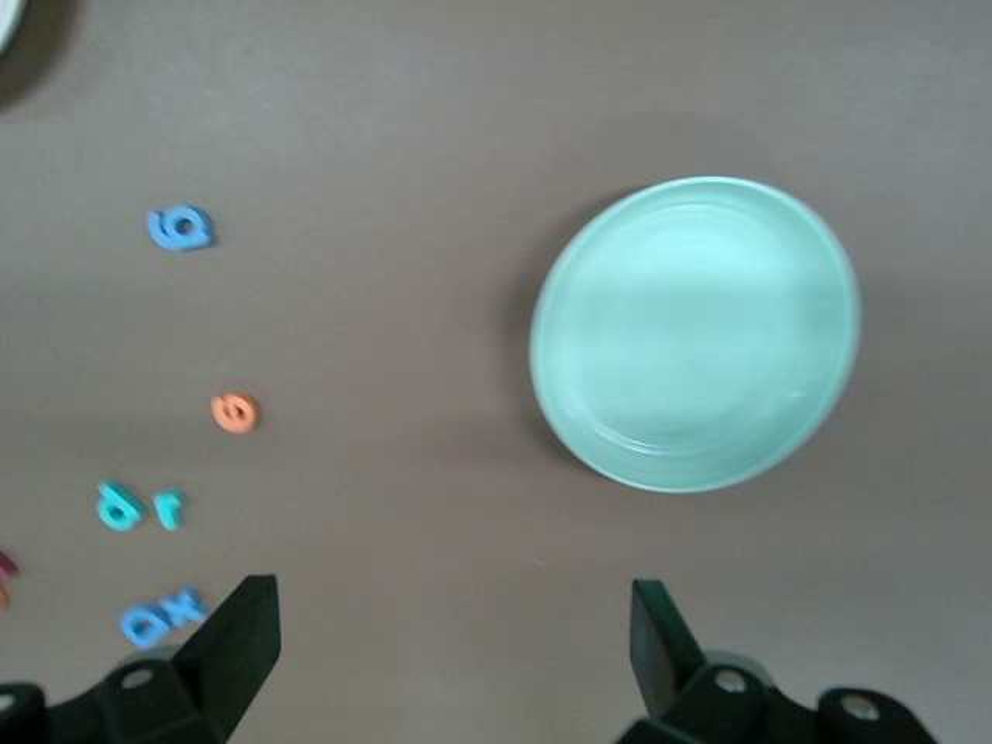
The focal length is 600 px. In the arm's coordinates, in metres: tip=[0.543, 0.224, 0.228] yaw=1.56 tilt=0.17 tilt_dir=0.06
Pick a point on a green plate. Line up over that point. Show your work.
Green plate: at (698, 316)
Where the gripper would land: (475, 364)
Offset right in the picture: about 0.143 m
Offset up in the picture: about 0.032 m
Picture right, in the arm's axes = (cos(yaw), sin(yaw)) = (cos(1.56), sin(1.56)) = (0.011, 1.000)
Picture up, in the arm's axes = (-sin(yaw), cos(yaw)) = (-1.000, 0.011)
Move = offset right * picture right + offset up * picture up = 0.143 * (0.011, 1.000) + 0.032 * (-1.000, 0.011) = (-0.030, 0.143) m
New position = tip + move = (0.543, 0.224) + (-0.030, 0.143) = (0.513, 0.367) m
Distance to move = sqrt((-0.030)^2 + 0.143^2) = 0.146 m
Lined up before moving (within 0.02 m)? 0.146 >= 0.02, so no
